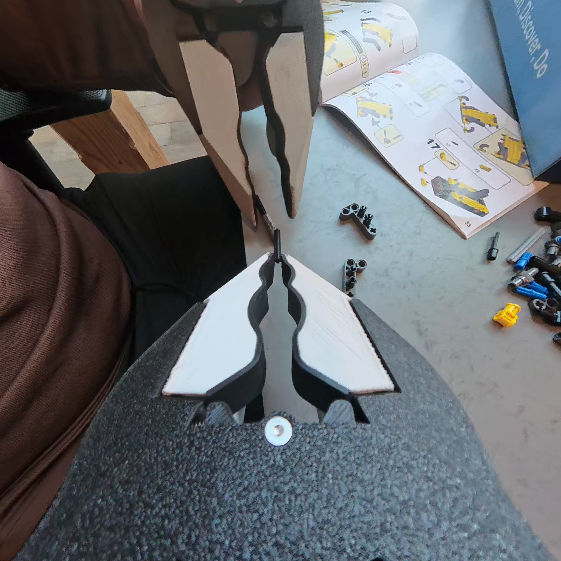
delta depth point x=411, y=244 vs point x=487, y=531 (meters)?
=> 0.138
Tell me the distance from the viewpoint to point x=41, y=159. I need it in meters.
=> 0.368
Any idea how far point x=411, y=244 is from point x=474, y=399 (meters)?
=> 0.106
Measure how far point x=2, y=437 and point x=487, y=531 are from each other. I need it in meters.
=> 0.277
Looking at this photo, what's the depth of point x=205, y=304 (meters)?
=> 0.095
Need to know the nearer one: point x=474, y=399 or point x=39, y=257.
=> point x=474, y=399
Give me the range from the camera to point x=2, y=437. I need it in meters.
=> 0.169
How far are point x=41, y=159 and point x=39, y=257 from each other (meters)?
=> 0.301
